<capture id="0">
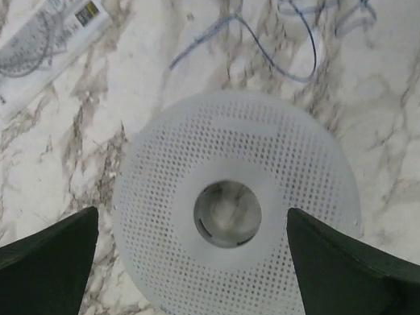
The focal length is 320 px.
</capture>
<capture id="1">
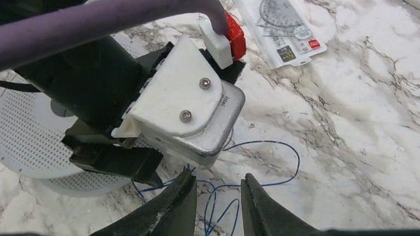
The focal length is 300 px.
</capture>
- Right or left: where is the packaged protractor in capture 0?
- Left.
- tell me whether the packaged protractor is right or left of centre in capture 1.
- Right.
